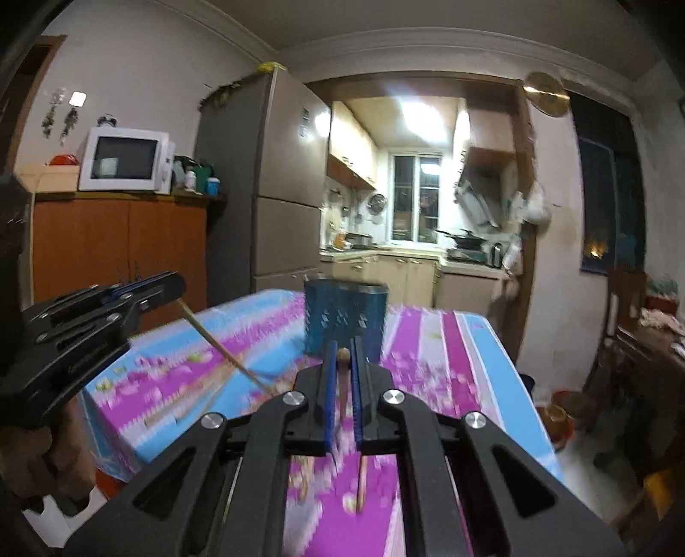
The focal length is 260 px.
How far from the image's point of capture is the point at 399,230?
375.6cm

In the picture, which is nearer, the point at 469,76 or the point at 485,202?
the point at 469,76

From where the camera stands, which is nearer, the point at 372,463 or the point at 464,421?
the point at 464,421

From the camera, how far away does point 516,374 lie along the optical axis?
1.272 ft

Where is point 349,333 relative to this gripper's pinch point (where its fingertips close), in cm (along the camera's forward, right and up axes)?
(29.6, 0.9, -4.6)

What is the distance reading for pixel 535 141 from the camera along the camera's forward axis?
3.633 feet

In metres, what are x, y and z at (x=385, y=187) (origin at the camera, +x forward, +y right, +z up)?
(3.624, 0.614, 1.395)

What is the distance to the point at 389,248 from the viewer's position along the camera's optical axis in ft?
11.395

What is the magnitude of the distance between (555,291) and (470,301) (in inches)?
24.33

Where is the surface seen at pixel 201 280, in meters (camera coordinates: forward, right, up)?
(1.090, -0.658, 0.013)

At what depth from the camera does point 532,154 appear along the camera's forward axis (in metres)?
1.134

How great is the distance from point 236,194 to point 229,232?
7.03 inches

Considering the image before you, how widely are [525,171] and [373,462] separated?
5.726 ft

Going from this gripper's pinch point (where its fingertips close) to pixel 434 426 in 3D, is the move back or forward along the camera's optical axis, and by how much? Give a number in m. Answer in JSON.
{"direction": "back", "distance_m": 0.067}

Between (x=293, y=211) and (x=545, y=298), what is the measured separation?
5.027 feet

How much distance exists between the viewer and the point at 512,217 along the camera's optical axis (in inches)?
55.04

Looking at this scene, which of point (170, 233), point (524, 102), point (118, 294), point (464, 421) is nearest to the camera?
point (464, 421)

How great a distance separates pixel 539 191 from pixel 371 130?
237.5 cm

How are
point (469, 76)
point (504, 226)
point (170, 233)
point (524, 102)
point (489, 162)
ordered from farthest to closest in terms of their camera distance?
point (504, 226), point (489, 162), point (469, 76), point (524, 102), point (170, 233)

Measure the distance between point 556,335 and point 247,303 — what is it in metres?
1.729

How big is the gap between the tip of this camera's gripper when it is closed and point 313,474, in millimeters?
173

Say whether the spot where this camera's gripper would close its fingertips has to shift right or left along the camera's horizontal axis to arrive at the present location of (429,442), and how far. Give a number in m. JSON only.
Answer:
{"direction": "right", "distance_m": 0.021}

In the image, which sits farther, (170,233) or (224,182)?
(224,182)

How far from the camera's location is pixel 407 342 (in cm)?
54.8

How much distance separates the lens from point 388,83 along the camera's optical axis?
1.428m

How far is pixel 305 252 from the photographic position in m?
1.417

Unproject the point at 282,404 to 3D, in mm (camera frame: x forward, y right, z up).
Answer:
(72, -19, -37)
